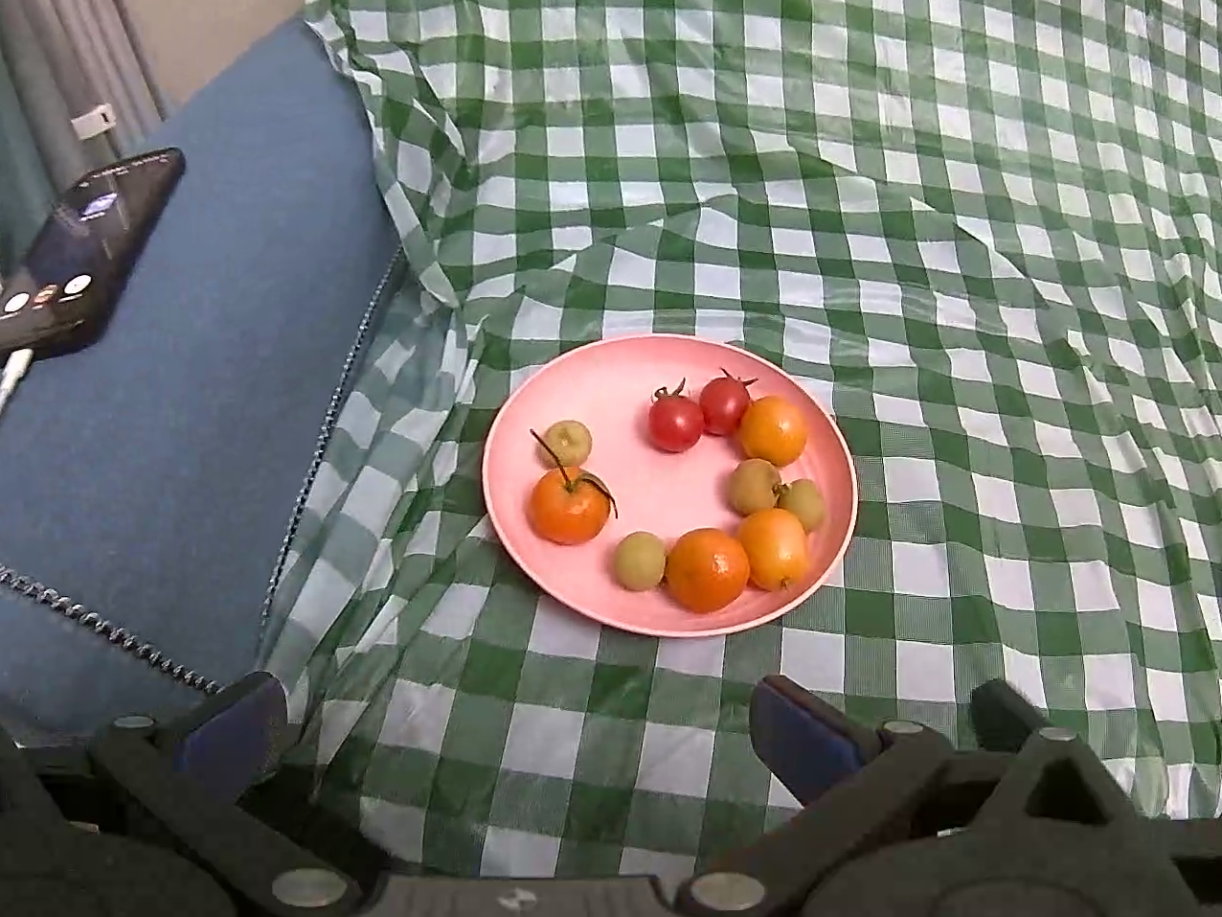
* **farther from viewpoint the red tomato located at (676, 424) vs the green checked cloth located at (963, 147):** the green checked cloth
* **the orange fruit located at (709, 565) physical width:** 0.040 m
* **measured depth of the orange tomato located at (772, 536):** 0.324 m
